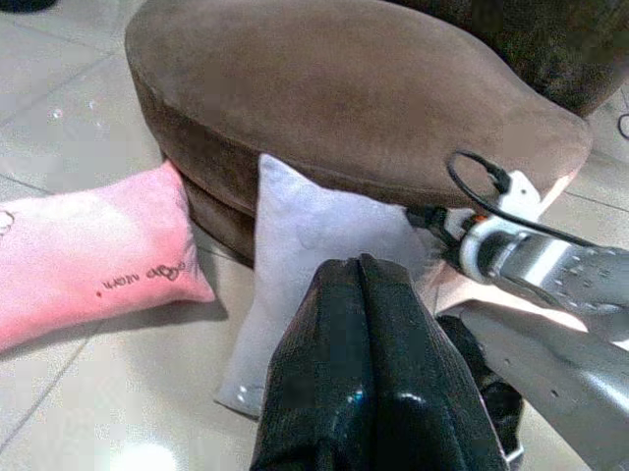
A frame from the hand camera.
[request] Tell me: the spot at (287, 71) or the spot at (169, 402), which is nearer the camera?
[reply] spot at (287, 71)
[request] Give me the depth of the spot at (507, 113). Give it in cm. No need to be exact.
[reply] 55
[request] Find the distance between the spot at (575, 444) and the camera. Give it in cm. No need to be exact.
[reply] 32
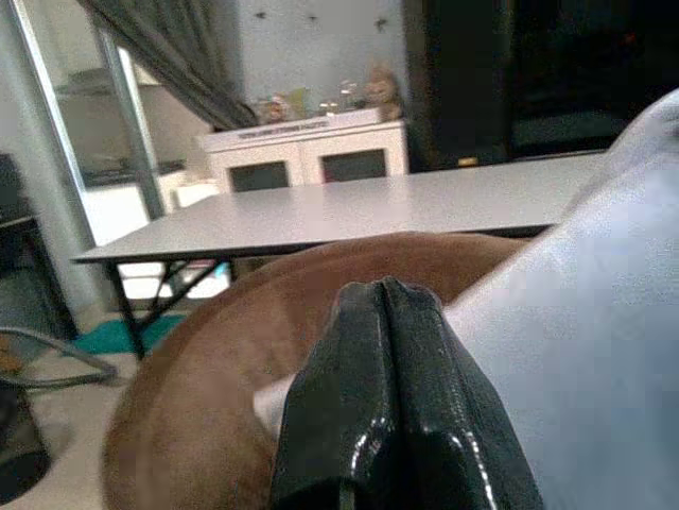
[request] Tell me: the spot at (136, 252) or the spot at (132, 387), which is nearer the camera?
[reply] spot at (132, 387)
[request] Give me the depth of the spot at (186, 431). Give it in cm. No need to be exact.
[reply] 57
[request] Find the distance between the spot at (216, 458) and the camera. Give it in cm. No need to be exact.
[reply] 58
